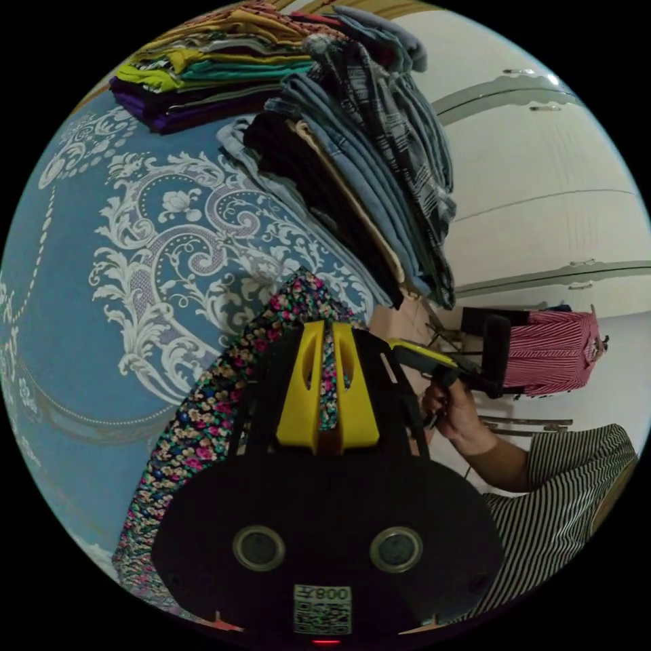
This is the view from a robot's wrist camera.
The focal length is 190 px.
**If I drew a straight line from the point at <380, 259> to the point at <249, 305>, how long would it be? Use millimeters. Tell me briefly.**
257 mm

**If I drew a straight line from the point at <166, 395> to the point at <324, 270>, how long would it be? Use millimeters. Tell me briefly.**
357 mm

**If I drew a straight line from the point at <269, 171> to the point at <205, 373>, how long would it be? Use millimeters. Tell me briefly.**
352 mm

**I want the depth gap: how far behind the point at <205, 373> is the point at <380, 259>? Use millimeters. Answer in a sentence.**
I'd say 114 mm.

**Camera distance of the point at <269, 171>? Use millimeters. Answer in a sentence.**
The depth is 256 mm.

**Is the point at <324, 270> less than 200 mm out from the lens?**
nope

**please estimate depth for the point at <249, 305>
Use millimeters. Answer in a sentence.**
I'd say 288 mm.

